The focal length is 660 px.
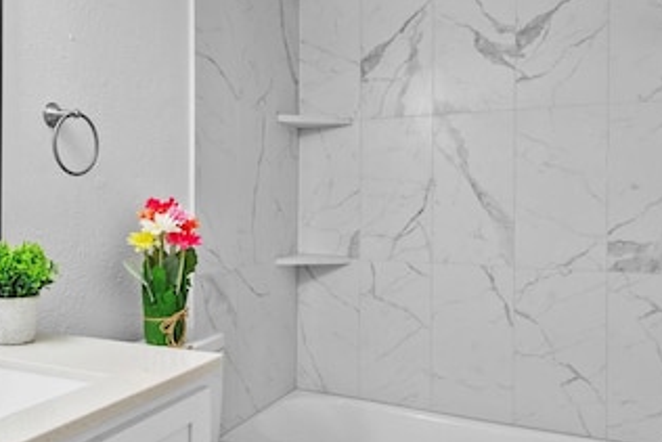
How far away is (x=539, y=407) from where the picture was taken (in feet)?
9.17

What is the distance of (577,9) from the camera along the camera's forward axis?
2701 millimetres

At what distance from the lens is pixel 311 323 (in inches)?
122

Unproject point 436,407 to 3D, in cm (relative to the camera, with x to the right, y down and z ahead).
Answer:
(42, 77, 292)

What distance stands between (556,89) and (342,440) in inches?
66.5

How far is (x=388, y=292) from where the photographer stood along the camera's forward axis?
298 cm

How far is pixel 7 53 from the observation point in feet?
4.58

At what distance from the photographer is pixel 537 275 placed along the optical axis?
9.16 ft

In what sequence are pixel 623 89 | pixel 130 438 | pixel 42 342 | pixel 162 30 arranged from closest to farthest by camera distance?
pixel 130 438
pixel 42 342
pixel 162 30
pixel 623 89

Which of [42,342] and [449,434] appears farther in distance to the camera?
[449,434]

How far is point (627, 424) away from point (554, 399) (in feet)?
0.81

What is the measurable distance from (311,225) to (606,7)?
1.48 m

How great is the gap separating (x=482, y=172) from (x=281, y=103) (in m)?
0.90

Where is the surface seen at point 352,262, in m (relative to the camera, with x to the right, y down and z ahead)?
(0.08, 0.18, 3.03)

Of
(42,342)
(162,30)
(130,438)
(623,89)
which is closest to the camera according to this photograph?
(130,438)

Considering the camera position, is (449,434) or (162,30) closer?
(162,30)

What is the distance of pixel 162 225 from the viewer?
1.72m

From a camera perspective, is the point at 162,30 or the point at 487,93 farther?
the point at 487,93

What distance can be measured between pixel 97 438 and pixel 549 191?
2.21 metres

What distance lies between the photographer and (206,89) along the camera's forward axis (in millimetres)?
2264

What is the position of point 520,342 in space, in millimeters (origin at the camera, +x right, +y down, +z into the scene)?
(726, 471, 2812)

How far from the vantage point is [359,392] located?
303cm

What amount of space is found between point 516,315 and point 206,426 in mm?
1816
